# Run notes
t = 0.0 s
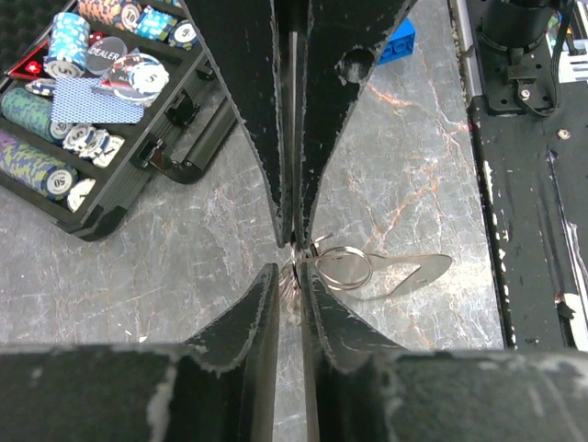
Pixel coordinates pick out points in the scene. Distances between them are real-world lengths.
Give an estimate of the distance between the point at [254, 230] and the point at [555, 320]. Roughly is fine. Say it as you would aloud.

two hundred eighty-two millimetres

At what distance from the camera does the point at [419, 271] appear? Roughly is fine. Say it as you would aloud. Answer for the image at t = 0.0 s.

three hundred sixty-three millimetres

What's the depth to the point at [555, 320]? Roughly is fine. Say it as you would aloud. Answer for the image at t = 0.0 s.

three hundred thirty-five millimetres

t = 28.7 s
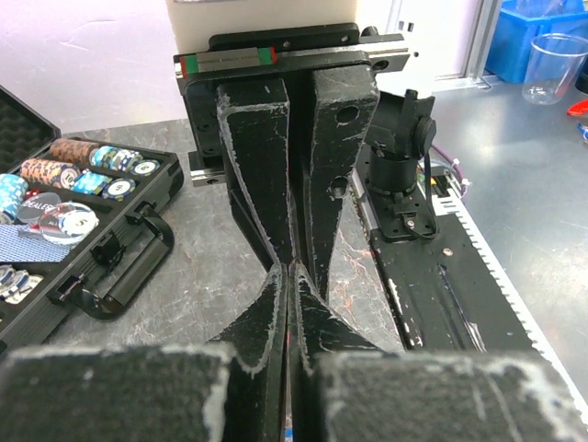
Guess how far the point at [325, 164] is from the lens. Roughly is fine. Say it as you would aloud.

one hundred forty-five millimetres

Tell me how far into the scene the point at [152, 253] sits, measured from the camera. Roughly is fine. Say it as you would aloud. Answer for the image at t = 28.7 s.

four hundred sixty-two millimetres

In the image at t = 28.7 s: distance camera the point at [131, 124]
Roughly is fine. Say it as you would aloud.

seven hundred sixty-four millimetres

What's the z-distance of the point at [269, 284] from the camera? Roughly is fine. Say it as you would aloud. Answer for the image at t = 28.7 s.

one hundred nineteen millimetres

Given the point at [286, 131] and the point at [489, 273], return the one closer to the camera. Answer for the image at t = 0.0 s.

the point at [286, 131]

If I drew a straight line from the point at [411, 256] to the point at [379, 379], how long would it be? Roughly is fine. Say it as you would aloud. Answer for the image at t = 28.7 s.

four hundred forty-nine millimetres

